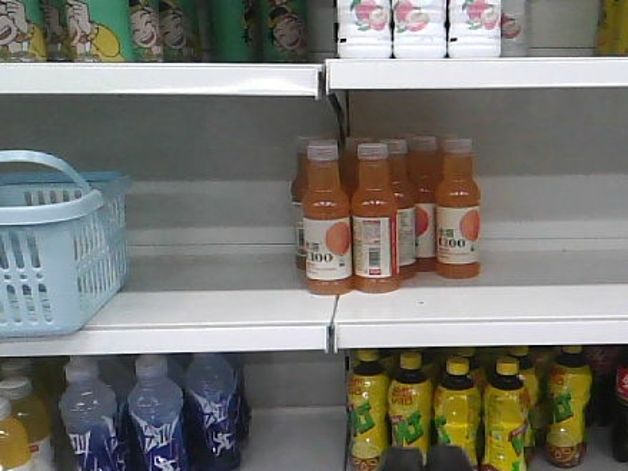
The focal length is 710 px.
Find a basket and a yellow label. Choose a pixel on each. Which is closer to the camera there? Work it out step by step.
Basket: at (46, 246), depth ≈ 77.3 cm
Yellow label: at (504, 414), depth ≈ 98.6 cm
Compare the depths: 77.3 < 98.6
Closer to the camera: basket
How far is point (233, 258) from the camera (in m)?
1.154
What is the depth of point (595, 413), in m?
1.185
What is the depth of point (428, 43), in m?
0.840
